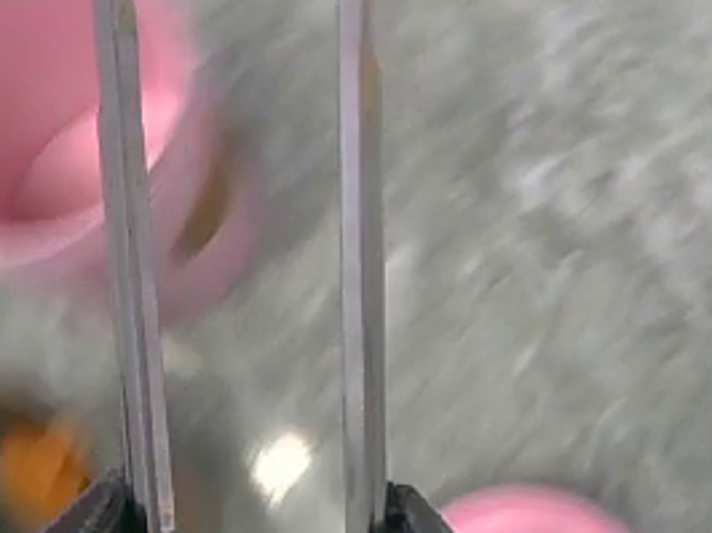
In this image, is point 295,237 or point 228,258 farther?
point 295,237

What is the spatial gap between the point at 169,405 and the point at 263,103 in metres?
0.14

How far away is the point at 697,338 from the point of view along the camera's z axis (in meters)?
0.44

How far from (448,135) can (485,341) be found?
0.09 meters

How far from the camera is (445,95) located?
1.544 ft

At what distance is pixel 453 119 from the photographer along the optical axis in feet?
1.53

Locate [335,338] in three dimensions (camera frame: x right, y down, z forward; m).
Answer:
(-0.009, 0.031, 0.449)

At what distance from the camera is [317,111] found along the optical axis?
18.57 inches

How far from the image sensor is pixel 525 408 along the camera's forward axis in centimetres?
43.9

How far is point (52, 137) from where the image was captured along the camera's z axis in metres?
0.46

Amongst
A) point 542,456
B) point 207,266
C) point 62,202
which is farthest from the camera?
point 62,202

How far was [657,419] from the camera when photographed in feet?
1.43

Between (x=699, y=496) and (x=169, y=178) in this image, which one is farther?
(x=699, y=496)

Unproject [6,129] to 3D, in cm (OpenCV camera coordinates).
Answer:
(-13.7, -5.3, 41.3)

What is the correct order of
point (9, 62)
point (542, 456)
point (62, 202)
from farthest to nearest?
point (62, 202), point (542, 456), point (9, 62)

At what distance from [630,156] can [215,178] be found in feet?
0.62

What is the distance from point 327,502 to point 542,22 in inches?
9.00

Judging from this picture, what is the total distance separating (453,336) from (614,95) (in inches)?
4.96

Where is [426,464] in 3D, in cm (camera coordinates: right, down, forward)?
(2.9, 8.3, 43.6)

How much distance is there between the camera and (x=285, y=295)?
1.490 feet

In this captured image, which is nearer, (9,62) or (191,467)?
(9,62)

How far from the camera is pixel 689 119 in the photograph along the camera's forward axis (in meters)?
0.46

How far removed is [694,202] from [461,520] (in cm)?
16.8
